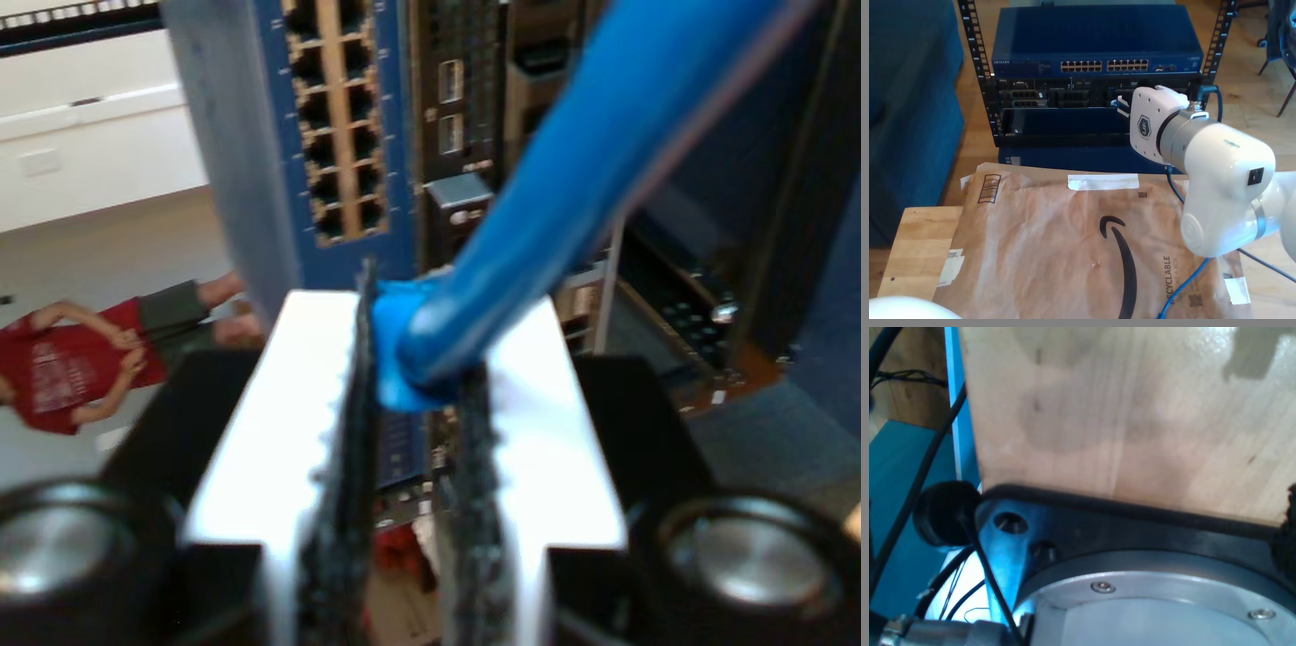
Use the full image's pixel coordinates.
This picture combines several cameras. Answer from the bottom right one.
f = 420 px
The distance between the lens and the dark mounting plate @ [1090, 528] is fourteen centimetres.
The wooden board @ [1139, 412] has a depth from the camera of eleven centimetres.
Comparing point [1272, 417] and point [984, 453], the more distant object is point [984, 453].
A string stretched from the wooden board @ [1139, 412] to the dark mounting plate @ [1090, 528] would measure five centimetres.
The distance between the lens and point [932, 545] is fifteen centimetres.
